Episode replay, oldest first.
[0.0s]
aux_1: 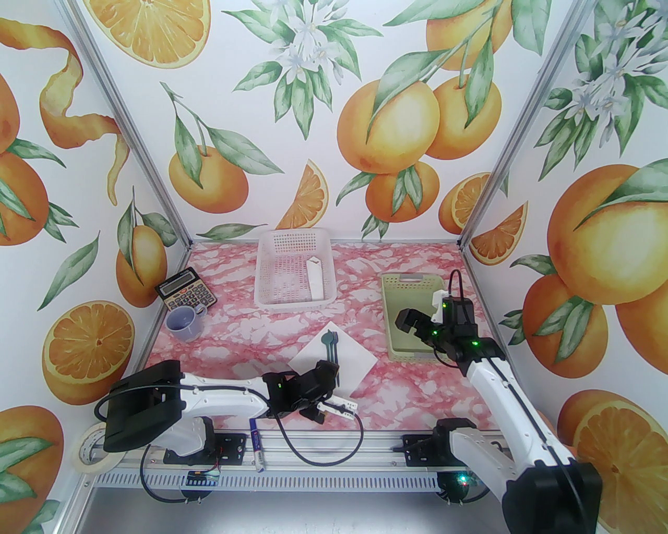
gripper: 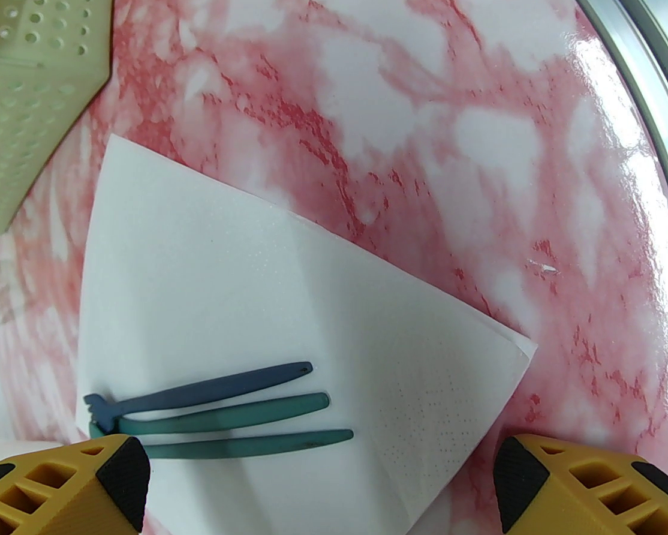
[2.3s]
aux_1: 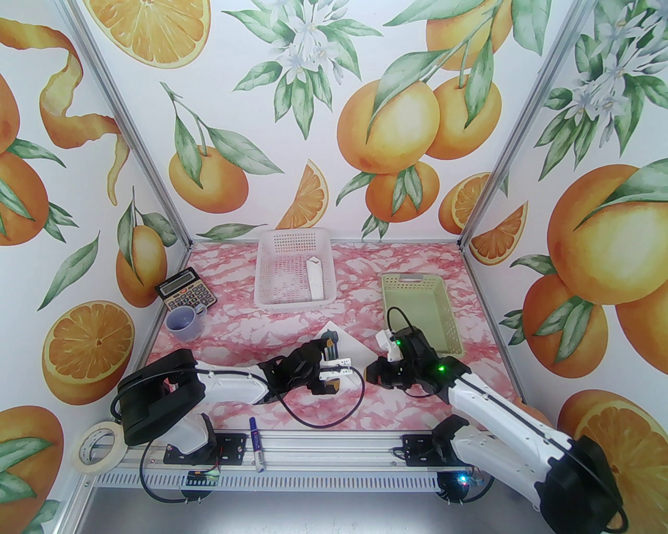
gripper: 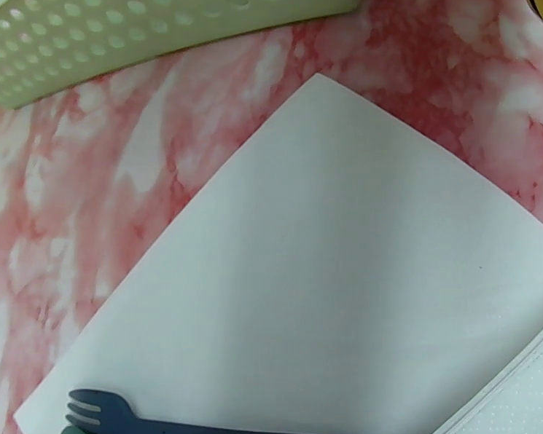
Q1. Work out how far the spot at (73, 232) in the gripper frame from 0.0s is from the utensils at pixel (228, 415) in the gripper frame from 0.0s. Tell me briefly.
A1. Estimated: 150 mm.

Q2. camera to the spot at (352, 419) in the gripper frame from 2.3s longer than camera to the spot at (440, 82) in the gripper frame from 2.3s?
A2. No.

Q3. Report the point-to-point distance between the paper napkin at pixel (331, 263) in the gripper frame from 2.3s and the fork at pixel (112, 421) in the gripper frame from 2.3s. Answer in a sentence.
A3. That's roughly 88 mm.

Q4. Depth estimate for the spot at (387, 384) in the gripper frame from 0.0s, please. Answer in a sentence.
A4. I'd say 108 mm.

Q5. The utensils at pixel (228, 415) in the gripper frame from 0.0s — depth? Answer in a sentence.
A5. It's 137 mm away.

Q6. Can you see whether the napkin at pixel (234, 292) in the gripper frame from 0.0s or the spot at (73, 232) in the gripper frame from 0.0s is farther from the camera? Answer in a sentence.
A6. The spot at (73, 232) in the gripper frame from 0.0s is farther.

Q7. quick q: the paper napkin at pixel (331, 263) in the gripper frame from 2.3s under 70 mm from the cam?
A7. No.

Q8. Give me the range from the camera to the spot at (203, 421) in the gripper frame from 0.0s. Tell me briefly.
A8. Somewhere near 145 mm.

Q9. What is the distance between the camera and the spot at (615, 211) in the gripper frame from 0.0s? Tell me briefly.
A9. Roughly 76 mm.

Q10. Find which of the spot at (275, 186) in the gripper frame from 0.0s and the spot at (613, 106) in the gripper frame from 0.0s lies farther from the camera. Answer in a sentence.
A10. The spot at (275, 186) in the gripper frame from 0.0s is further away.

